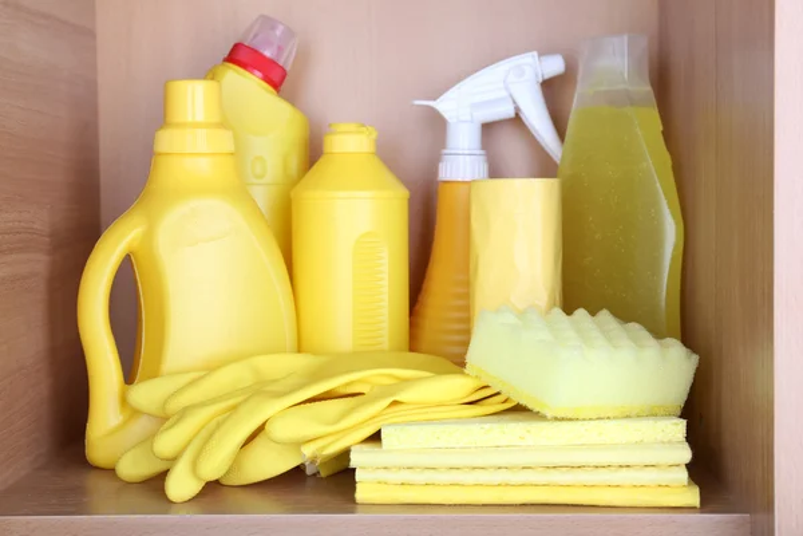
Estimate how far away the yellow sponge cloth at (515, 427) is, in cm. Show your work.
Edges: (381, 432), (686, 425)
True size ≈ 18.1 cm
Size in pixels = sqrt((686 - 381)^2 + (432 - 425)^2) = 305 px
Focal length ≈ 1080 px
Distance from the camera = focal length * true size / size in pixels = 1080 * 18.1 / 305 = 64.1 cm
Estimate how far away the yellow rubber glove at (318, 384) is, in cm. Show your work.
Edges: (195, 472), (448, 360)
True size ≈ 17.6 cm
Size in pixels = sqrt((448 - 195)^2 + (472 - 360)^2) = 277 px
Distance from the camera = focal length * true size / size in pixels = 1080 * 17.6 / 277 = 68.6 cm
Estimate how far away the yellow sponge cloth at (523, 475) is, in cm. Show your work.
Edges: (355, 475), (688, 475)
True size ≈ 19.5 cm
Size in pixels = 688 - 355 = 333 px
Distance from the camera = focal length * true size / size in pixels = 1080 * 19.5 / 333 = 63.2 cm
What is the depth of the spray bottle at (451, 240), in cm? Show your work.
Edges: (474, 73), (462, 364)
True size ≈ 23.3 cm
Size in pixels = sqrt((474 - 462)^2 + (364 - 73)^2) = 291 px
Distance from the camera = focal length * true size / size in pixels = 1080 * 23.3 / 291 = 86.5 cm
